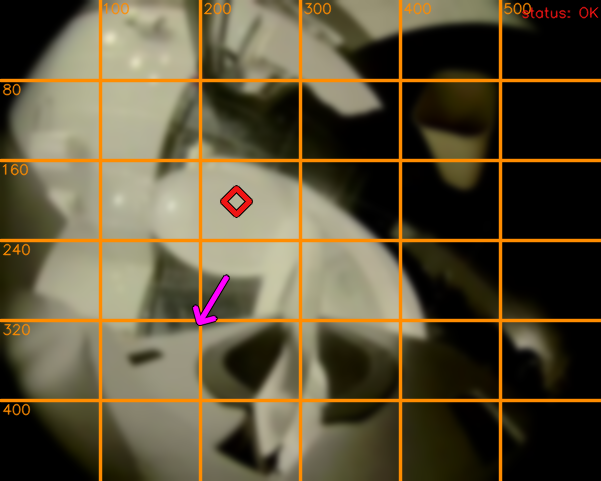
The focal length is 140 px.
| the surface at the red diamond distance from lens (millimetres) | 374 |
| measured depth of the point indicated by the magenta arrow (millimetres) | 486 |
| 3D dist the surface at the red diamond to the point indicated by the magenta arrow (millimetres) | 534 |
